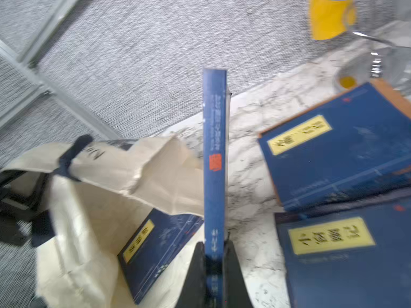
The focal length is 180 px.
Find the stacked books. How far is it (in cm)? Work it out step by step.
Pixel: (352, 152)
Edge pixels: (341, 94), (375, 192)
Size in pixels = sqrt((375 - 341)^2 + (192 - 94)^2) = 104 px
Actual size ≈ 15.0 cm
Distance = focal length * actual size / size in pixels = 180 * 15.0 / 104 = 26.0 cm
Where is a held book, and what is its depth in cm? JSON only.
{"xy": [214, 163], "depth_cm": 7.3}
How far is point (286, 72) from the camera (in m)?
0.574
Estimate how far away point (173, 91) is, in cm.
67.6
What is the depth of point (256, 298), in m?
0.280
